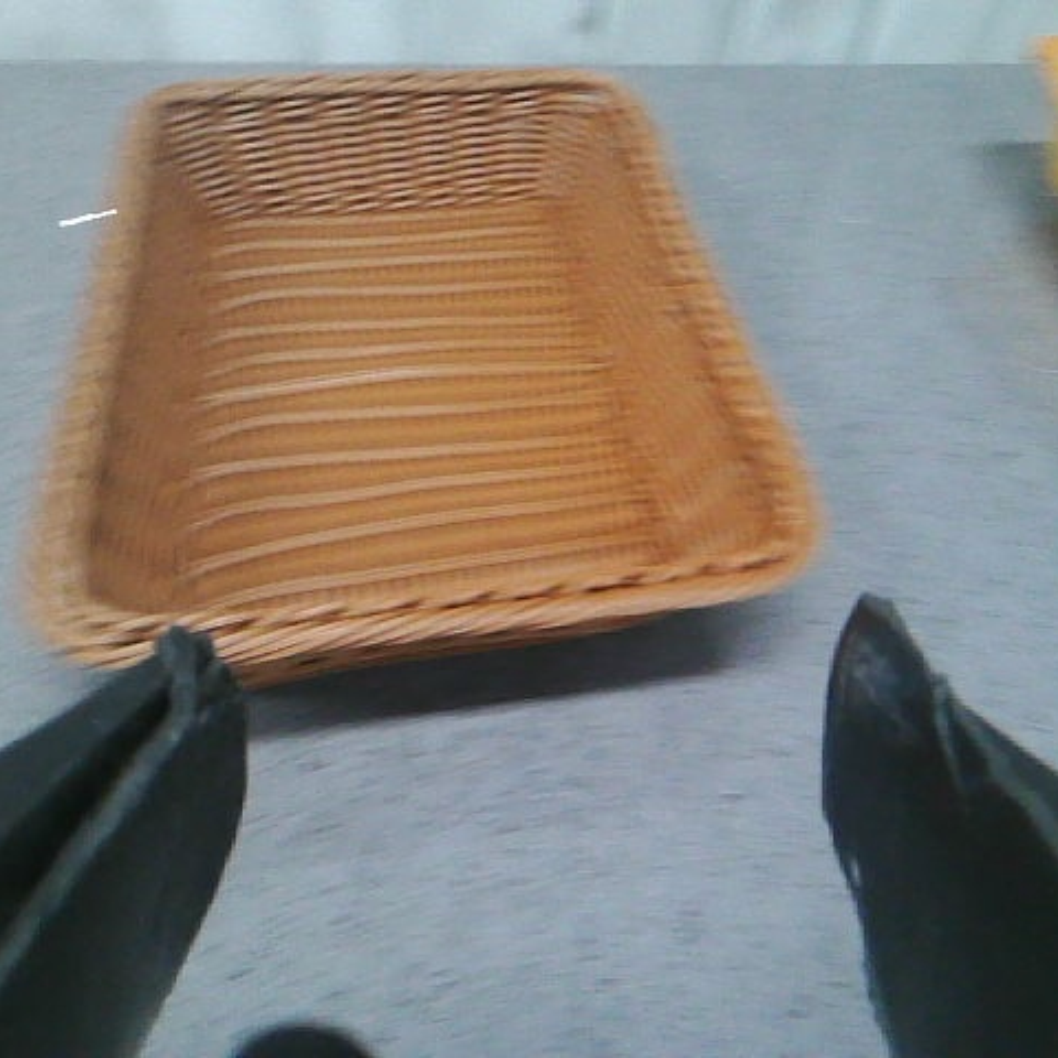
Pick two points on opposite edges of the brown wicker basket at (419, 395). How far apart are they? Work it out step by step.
Physical size: about 24.2 cm
Opposite edges: (64, 410), (726, 304)
Size in the image = sqrt((726 - 64)^2 + (410 - 304)^2) = 670 px
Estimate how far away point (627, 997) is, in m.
0.30
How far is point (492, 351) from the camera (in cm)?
48.2
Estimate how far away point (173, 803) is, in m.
0.09
